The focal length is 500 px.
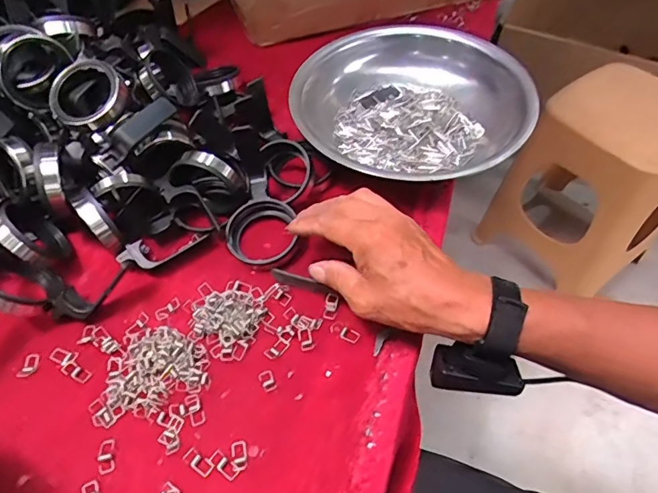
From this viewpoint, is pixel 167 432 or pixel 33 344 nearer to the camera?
pixel 167 432

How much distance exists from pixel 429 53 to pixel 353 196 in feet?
0.718

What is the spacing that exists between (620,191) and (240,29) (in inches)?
26.58

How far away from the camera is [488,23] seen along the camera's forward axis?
2.015 ft

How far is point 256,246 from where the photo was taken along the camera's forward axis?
0.484 metres

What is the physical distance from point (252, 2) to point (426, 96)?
0.248m

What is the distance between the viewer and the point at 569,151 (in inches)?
30.31

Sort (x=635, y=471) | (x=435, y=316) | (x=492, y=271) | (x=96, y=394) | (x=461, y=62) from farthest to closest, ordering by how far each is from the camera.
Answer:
(x=492, y=271)
(x=635, y=471)
(x=461, y=62)
(x=96, y=394)
(x=435, y=316)

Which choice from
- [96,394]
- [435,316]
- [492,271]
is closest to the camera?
[435,316]

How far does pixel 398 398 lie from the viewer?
394mm

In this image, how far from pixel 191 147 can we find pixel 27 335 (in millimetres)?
224

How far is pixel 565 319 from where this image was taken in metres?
0.349

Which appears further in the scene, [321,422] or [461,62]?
[461,62]

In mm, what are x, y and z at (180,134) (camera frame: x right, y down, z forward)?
(-147, -111, 491)

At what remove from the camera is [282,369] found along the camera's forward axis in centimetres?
41.1

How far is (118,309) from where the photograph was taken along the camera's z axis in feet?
1.486

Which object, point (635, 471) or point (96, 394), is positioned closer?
point (96, 394)

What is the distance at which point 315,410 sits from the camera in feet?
1.291

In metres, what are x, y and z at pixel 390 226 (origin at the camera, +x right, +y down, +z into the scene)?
(0.047, -0.015, 0.375)

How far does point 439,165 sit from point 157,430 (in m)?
0.356

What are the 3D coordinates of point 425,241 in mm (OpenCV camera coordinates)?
(75, -4, 386)

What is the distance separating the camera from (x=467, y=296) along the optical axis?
366mm

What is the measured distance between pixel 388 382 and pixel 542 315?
130 millimetres
